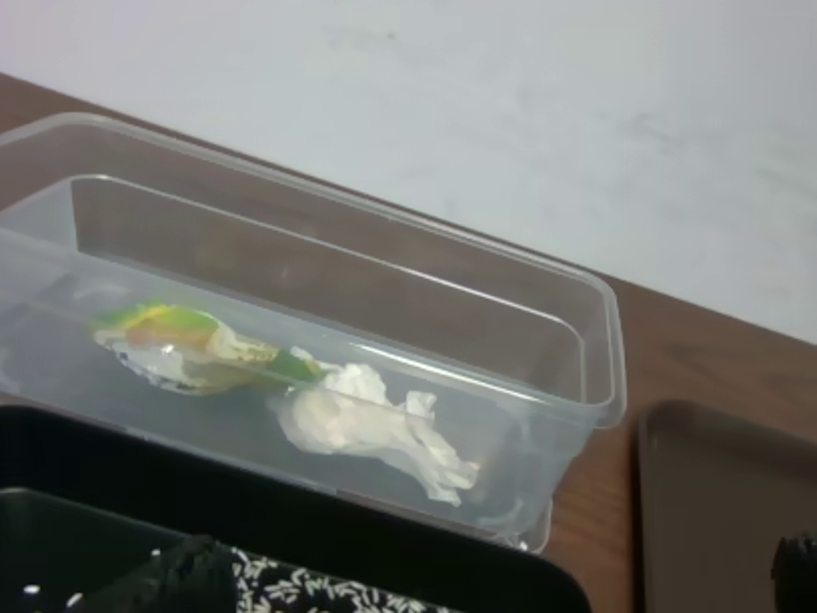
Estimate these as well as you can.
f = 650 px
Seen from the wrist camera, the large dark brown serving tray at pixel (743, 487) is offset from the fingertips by 15.8cm right.
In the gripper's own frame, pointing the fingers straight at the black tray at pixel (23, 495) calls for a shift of 20.2cm left and 10.7cm down.
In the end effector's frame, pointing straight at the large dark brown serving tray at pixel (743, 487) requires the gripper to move down.
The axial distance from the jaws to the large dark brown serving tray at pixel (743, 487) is 26.7cm.
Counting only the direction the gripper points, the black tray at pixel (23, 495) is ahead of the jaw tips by 14.3cm.
